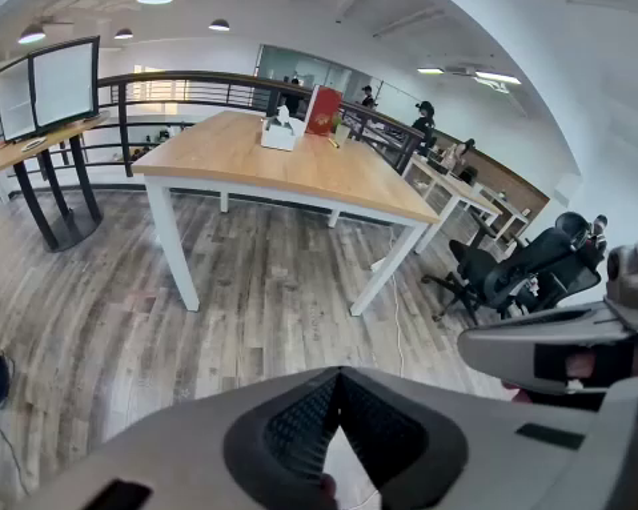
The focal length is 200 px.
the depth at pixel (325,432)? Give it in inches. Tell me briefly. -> The distance from the camera to pixel (325,432) is 3.3in.
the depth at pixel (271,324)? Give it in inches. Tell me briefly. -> The distance from the camera to pixel (271,324) is 39.9in.
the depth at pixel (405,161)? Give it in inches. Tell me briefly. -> The distance from the camera to pixel (405,161) is 70.3in.
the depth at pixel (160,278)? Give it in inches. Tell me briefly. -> The distance from the camera to pixel (160,278) is 39.7in.
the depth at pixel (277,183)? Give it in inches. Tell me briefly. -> The distance from the camera to pixel (277,183) is 20.9in.
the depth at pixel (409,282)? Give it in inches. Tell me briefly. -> The distance from the camera to pixel (409,282) is 61.8in.
